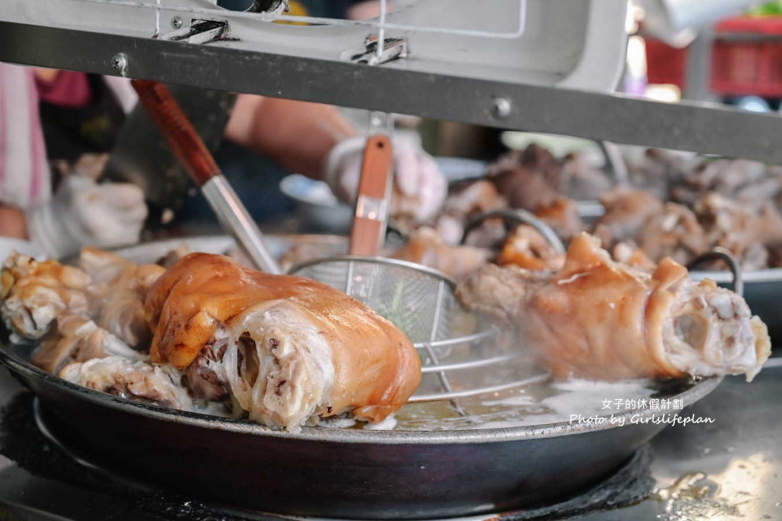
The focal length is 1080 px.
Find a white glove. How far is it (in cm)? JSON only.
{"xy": [407, 178], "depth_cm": 106.5}
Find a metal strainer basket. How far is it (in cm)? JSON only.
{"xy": [392, 291], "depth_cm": 85.5}
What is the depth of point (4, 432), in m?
0.766
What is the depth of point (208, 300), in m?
0.662
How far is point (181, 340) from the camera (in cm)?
65.5
